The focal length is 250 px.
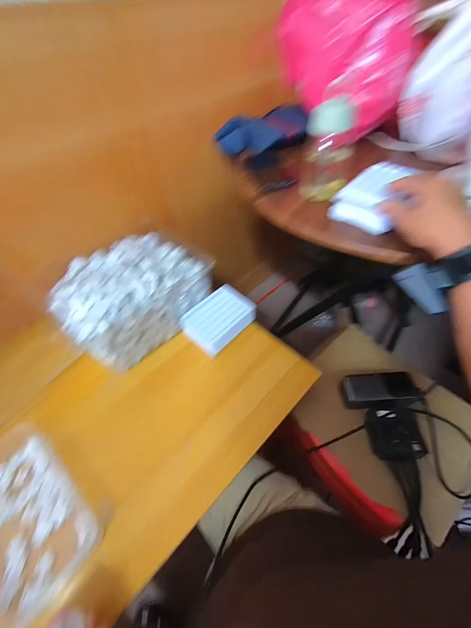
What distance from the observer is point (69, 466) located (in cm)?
41.5

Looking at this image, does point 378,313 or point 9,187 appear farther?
point 378,313

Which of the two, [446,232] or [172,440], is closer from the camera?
[446,232]

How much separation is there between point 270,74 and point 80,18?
17.75 inches

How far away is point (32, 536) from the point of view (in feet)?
1.19

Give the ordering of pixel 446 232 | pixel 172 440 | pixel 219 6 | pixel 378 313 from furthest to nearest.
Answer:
pixel 378 313, pixel 219 6, pixel 172 440, pixel 446 232

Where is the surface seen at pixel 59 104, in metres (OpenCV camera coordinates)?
(-0.397, -0.473, 0.565)

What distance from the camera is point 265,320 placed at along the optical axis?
119.8 cm

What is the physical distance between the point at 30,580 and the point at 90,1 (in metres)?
1.01

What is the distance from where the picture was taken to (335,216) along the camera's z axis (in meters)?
0.43

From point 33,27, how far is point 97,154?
217mm

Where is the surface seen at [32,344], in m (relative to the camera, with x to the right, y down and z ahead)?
(-0.472, 0.071, 0.582)

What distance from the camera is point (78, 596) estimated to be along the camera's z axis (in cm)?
31.5

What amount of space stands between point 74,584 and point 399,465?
1.666 feet

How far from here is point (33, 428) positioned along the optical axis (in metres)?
0.44

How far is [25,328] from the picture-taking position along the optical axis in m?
0.60

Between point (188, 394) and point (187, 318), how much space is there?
15.8 cm

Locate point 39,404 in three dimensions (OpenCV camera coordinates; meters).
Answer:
(-0.375, 0.173, 0.479)

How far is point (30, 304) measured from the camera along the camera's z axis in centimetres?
61.3

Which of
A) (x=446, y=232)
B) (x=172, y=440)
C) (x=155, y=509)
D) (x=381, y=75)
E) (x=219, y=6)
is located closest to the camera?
(x=446, y=232)

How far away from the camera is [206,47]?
63.6 cm

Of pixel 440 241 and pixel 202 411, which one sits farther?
pixel 202 411

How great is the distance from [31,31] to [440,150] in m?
0.85
